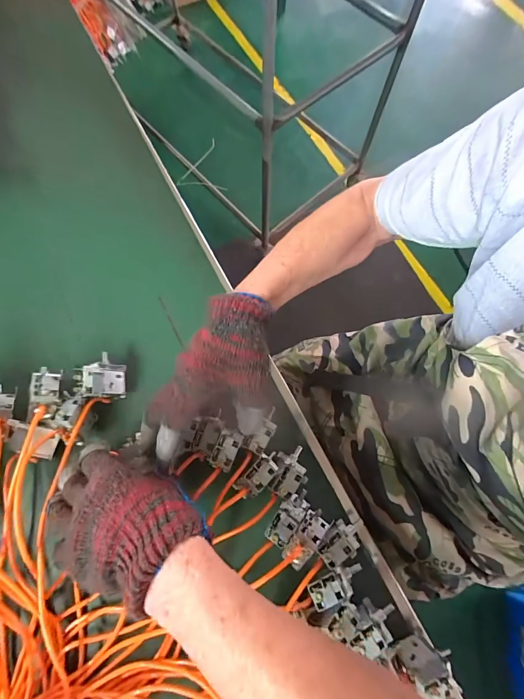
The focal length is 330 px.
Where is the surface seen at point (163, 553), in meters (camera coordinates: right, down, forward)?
(-0.070, 0.145, 0.237)

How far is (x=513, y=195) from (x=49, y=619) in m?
0.53

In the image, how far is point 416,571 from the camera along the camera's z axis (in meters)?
0.44

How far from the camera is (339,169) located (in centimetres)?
135.0

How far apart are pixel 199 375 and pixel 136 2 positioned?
6.966ft

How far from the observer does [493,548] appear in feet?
1.35

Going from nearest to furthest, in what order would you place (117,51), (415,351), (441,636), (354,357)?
(415,351), (354,357), (441,636), (117,51)

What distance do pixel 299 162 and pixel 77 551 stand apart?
167.0 centimetres

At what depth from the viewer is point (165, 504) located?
264 millimetres

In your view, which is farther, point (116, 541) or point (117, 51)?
point (117, 51)

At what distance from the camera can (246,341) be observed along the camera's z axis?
318mm

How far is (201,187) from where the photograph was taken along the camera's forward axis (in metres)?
1.16

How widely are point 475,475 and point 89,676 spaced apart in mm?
402

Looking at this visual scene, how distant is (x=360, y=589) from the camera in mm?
352

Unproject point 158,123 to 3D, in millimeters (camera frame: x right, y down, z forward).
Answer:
(-594, -1297, 1917)

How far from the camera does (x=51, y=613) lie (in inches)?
12.71

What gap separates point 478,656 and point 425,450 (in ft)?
2.82

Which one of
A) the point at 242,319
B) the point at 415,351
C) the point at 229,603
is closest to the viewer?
the point at 229,603

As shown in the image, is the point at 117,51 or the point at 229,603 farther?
the point at 117,51

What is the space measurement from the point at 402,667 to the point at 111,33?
1.71 meters

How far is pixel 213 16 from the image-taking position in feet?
5.01

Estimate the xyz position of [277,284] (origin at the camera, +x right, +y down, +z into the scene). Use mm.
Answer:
(16, -68, 345)

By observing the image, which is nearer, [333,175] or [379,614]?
[379,614]
